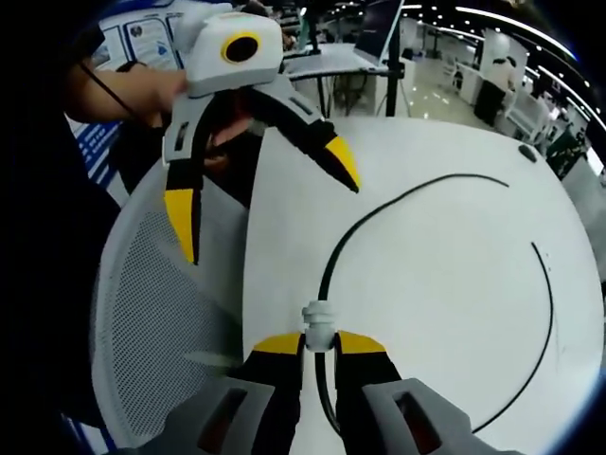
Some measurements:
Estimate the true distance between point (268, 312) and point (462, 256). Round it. My estimate is 29 centimetres.
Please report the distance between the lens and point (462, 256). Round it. Close to 24 centimetres.
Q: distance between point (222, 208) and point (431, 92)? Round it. Roughly 387 centimetres in a straight line.
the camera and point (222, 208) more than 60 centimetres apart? No.
